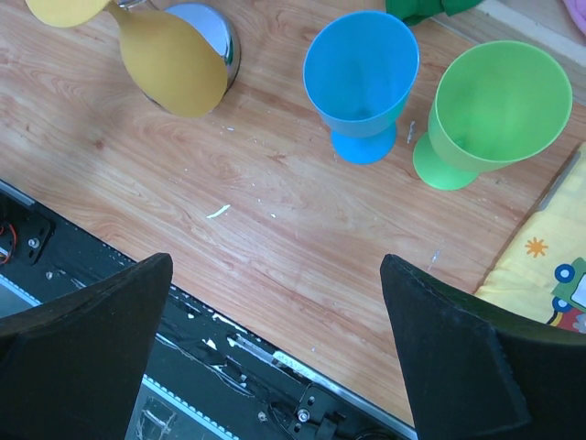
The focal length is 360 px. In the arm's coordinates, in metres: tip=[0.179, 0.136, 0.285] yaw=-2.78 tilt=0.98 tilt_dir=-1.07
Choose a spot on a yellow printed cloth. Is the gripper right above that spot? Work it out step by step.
Yellow printed cloth: pixel (536, 281)
Going straight down, the gripper lands at: (334, 257)
Gap right in the picture ≈ 0.203 m
Gap up in the picture ≈ -0.024 m
Picture right, in the arm's axes = (cos(yaw), sin(yaw)) = (cos(-2.78), sin(-2.78)) = (-0.935, -0.354)
Picture up, in the arm's axes = (-sin(yaw), cos(yaw)) = (0.354, -0.935)
Move = gap right · picture right + gap up · picture up = 0.203 · (-0.935, -0.354) + (-0.024) · (0.354, -0.935) = (-0.198, -0.049) m
Target = tip + move = (0.179, 0.136) + (-0.198, -0.049) = (-0.019, 0.087) m
Length of the move = √((-0.198)² + (-0.049)²) = 0.204 m
Lined up (within 0.02 m)? 0.204 ≥ 0.02, so no
